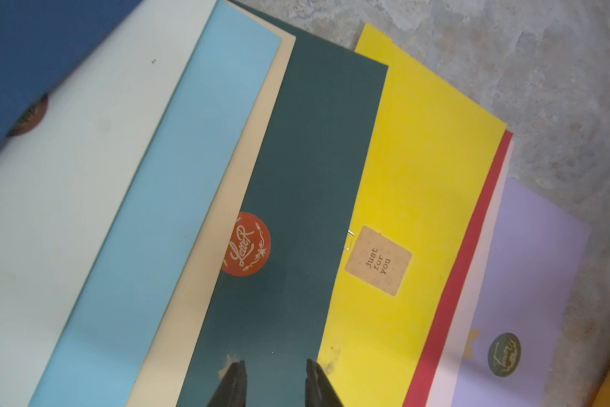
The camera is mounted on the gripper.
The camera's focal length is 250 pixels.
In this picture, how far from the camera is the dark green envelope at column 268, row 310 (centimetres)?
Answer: Approximately 13.2 cm.
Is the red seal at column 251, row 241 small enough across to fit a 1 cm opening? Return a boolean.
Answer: False
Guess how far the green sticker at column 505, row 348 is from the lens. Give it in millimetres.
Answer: Approximately 174 mm.
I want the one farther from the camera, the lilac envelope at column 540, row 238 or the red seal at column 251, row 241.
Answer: The lilac envelope.
